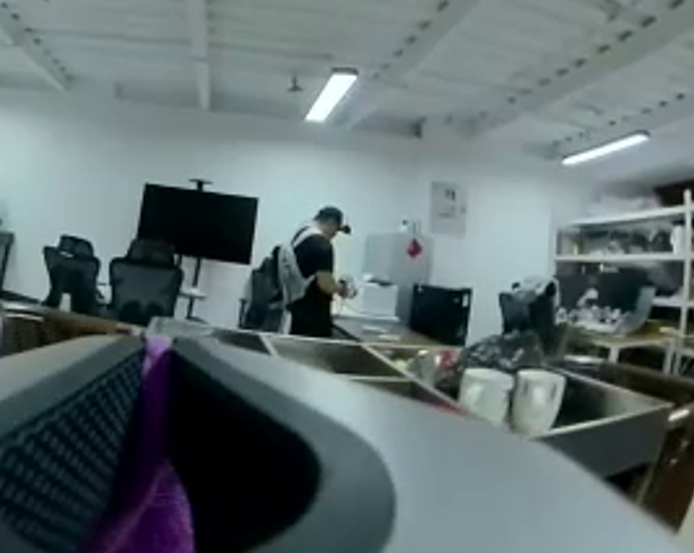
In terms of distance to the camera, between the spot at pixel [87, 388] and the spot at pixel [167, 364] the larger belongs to the spot at pixel [167, 364].
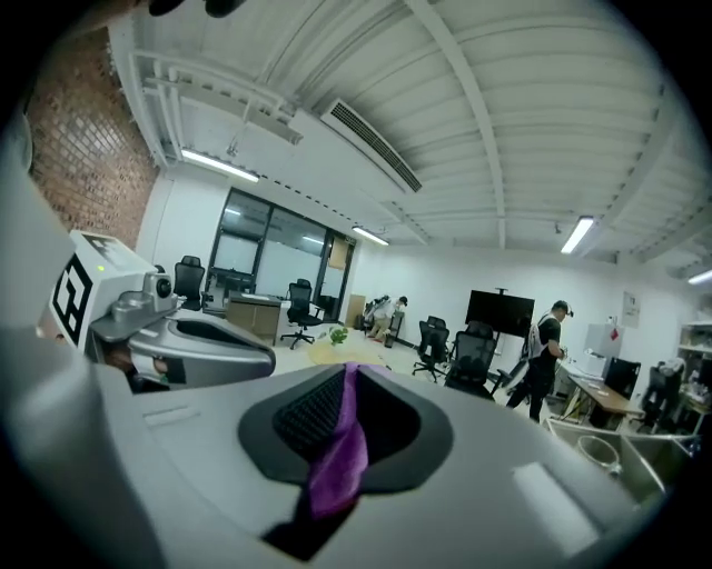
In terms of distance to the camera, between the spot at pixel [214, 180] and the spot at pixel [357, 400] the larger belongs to the spot at pixel [214, 180].
